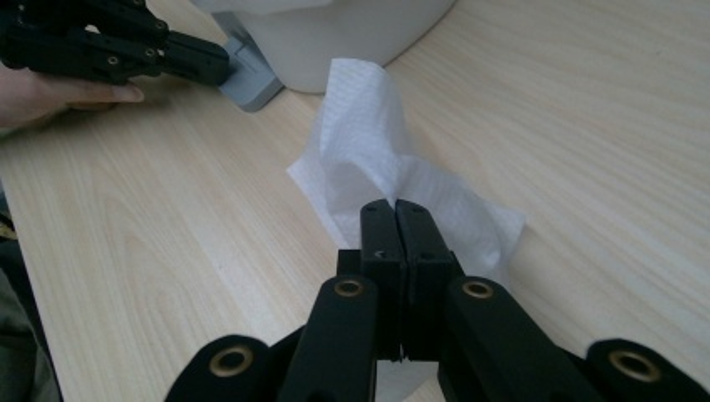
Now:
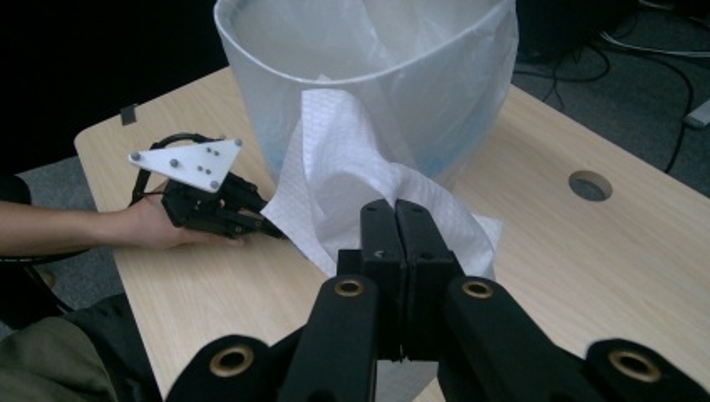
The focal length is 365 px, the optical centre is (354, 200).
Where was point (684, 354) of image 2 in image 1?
out of view
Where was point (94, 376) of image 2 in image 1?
[10, 313]
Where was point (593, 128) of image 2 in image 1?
out of view
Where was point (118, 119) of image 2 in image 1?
out of view
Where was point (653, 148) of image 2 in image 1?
out of view
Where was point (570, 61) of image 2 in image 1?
out of view
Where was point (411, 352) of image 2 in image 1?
on the gripper
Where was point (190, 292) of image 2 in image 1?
[87, 182]
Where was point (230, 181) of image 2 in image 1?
out of view
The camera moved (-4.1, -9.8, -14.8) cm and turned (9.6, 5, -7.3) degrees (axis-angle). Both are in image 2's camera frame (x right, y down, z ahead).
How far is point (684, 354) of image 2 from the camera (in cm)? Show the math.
Same point in image 1: out of view, so can't triangulate
Estimated depth ≈ 33.1 cm
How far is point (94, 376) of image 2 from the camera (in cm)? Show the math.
Same point in image 1: (10, 313)
Lens distortion: small
Without the rotation = (10, 313) rotated by (-9.6, -5, 7.3) degrees = (-99, 344)
Disparity in x = -99 - 94 = -193 px
Pixels from centre = -99 - 354 = -453 px
Depth = (focal length · move right - pixels from centre · move ahead) / disparity = (365 · (-4.1) - (-453) · (-14.8)) / (-193) = (-1496.5 - 6704.4) / (-193) = -8200.9 / (-193) = 42.5 cm
